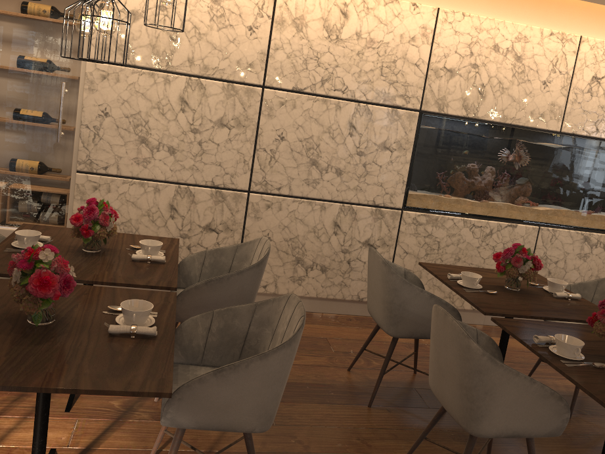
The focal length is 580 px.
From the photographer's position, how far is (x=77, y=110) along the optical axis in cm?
405

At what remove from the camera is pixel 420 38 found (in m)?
4.37

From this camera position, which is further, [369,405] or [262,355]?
[369,405]

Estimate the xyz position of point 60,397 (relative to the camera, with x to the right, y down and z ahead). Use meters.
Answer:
(-1.23, 0.86, 2.99)

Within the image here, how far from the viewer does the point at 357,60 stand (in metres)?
4.31

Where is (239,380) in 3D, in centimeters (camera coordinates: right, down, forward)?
(-22, 54, 209)

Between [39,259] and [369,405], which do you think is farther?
[369,405]

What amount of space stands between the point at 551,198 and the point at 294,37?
2.55 metres

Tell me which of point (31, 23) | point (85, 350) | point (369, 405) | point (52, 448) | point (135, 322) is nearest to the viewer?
point (85, 350)

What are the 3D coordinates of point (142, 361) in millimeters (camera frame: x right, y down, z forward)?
(-536, 448, 1976)

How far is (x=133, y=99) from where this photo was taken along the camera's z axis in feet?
13.4

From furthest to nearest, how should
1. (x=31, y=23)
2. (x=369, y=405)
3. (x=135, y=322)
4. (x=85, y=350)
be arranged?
(x=31, y=23), (x=369, y=405), (x=135, y=322), (x=85, y=350)

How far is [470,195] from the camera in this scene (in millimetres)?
4773

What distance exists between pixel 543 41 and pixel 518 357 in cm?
248

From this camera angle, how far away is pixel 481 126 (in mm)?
4649

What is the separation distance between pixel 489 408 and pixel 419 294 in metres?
0.95

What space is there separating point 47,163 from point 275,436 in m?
2.52

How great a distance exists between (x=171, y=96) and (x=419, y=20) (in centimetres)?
194

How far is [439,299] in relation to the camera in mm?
3258

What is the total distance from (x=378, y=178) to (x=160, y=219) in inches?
66.8

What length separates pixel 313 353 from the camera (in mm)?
3979

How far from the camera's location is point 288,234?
453 centimetres

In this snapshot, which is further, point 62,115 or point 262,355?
point 62,115
